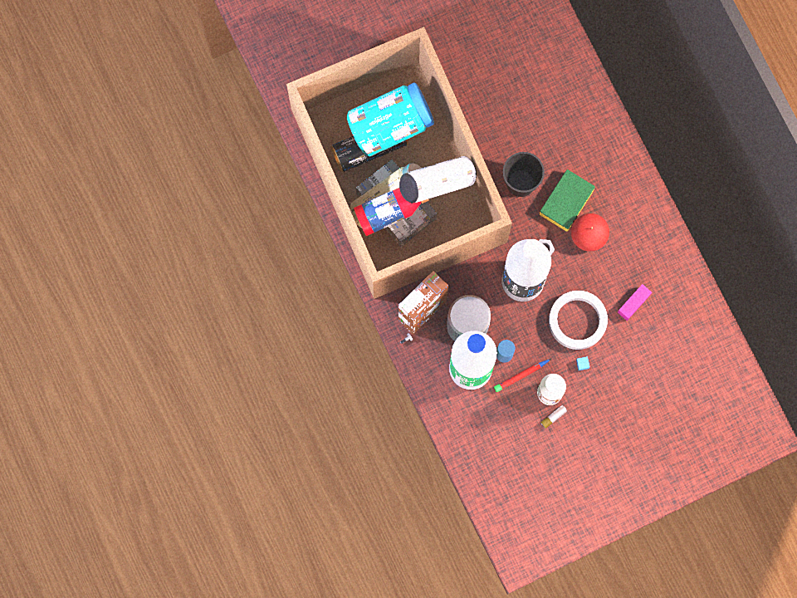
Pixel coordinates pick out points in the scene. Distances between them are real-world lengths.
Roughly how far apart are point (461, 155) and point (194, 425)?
107.2cm

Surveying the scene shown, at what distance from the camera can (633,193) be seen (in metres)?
4.04

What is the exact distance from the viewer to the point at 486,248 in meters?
4.00

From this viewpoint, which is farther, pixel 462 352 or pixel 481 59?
pixel 481 59

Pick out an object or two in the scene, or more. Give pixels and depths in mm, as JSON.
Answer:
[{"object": "jar", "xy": [389, 119], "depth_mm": 3905}, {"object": "marker", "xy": [520, 375], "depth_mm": 3972}]

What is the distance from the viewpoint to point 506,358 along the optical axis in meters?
3.94

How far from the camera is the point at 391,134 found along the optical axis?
12.844 feet

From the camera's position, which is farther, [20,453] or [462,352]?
[20,453]

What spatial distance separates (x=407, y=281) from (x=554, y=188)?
314mm

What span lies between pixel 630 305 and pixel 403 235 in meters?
0.42

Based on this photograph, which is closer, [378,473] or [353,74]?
[353,74]

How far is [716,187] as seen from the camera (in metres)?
4.42

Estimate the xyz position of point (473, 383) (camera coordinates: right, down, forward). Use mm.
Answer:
(130, 146, 3897)

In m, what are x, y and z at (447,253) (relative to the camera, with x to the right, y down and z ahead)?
(0.085, -0.078, 3.881)

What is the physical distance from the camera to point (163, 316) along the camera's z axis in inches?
190.42

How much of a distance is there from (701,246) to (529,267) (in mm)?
1108

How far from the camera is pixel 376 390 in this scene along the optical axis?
481.0cm

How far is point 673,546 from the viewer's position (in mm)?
4753
